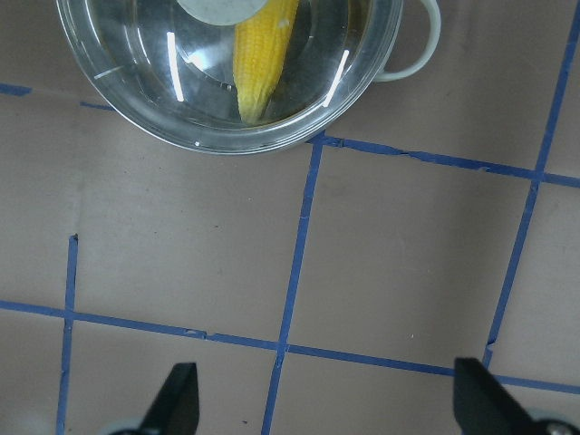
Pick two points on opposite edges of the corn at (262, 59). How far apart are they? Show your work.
Real size ≈ 4.1 cm
Opposite edges: (234, 52), (283, 64)
Size in the image = sqrt((283 - 234)^2 + (64 - 52)^2) = 50 px
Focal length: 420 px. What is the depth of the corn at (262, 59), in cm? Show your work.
Depth = focal length * real size / size in the image = 420 * 4.1 / 50 = 34.4 cm
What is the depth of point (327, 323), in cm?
47.9
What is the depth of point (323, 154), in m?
0.44
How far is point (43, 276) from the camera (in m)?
0.47
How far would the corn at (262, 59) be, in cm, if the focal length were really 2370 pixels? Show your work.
Depth = focal length * real size / size in the image = 2370 * 4.1 / 50 = 194.3 cm
